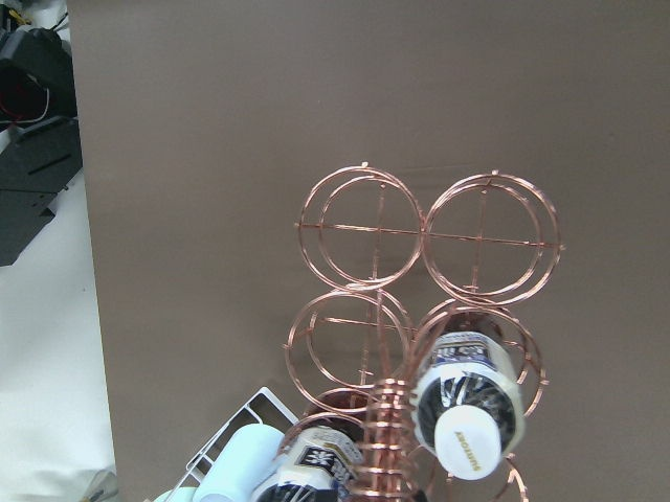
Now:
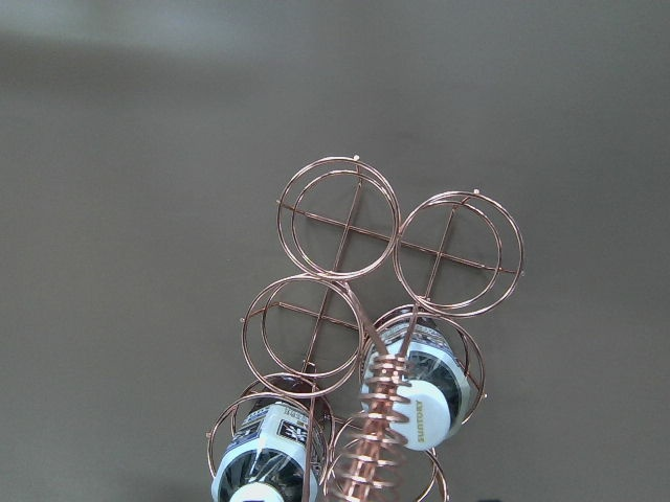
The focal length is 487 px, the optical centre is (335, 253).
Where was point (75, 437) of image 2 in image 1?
[199, 325]
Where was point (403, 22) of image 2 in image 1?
out of view
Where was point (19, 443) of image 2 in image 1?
[147, 333]
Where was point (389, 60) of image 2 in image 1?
out of view
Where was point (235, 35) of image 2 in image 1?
out of view
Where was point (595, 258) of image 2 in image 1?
out of view
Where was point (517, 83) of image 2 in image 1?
out of view
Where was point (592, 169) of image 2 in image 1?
out of view
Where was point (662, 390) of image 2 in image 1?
out of view
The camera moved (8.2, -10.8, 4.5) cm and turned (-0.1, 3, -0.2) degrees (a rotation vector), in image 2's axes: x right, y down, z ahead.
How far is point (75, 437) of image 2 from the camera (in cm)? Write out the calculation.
In image 1: (199, 325)
Lens distortion: small
Without the rotation = (199, 325) rotated by (0.1, -3, 0.2) degrees = (171, 325)
Disparity in y = 325 - 437 = -112 px
Pixels from centre = 325 - 253 = 72 px
Depth = (focal length * move down - pixels from centre * move ahead) / disparity = (487 * (-10.8) - 72 * 4.5) / (-112) = (-5259.6 - 324) / (-112) = -5583.6 / (-112) = 49.9 cm
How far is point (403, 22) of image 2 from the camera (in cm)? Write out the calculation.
In image 1: out of view, so can't triangulate
Depth ≈ 45.3 cm
